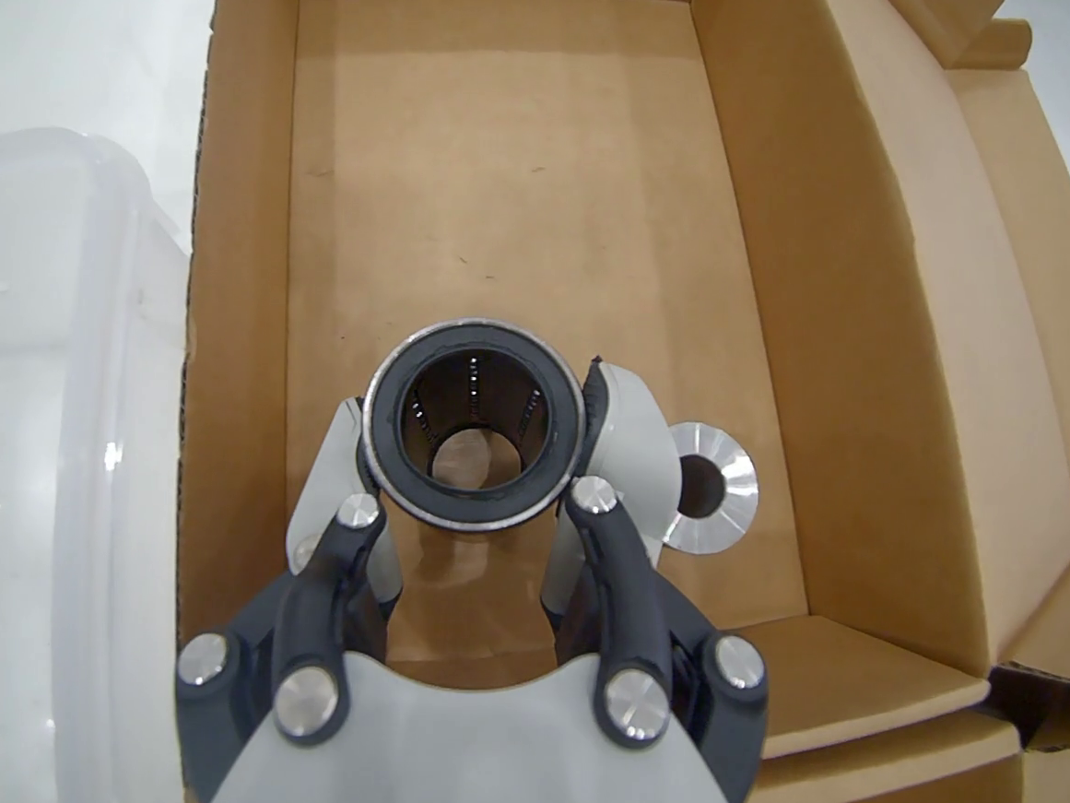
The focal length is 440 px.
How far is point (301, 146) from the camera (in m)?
0.191
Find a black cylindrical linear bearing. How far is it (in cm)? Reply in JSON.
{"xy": [396, 476], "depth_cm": 10.0}
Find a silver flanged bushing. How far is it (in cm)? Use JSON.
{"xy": [731, 484], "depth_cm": 12.7}
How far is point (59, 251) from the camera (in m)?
0.115
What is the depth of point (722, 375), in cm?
18.4
